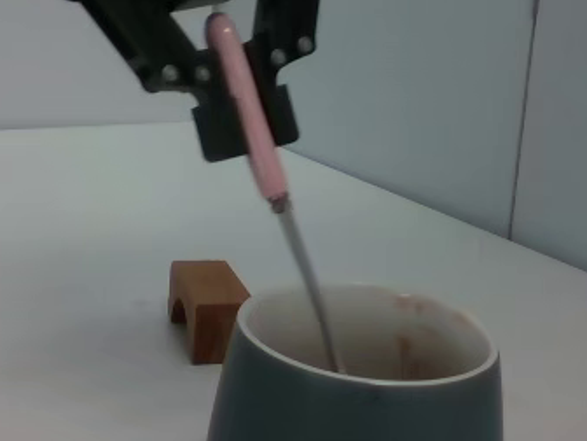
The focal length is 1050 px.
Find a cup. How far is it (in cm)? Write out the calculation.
Location: (397, 434)
Endpoints: (215, 401), (500, 401)
Apparent size = 500 - 215 = 285 px
Actual size ≈ 8.2 cm
Distance = focal length * actual size / apparent size = 1050 * 8.2 / 285 = 30.2 cm
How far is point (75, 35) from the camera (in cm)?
95.1
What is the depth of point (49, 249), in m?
0.625
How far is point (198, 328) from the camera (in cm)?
47.8
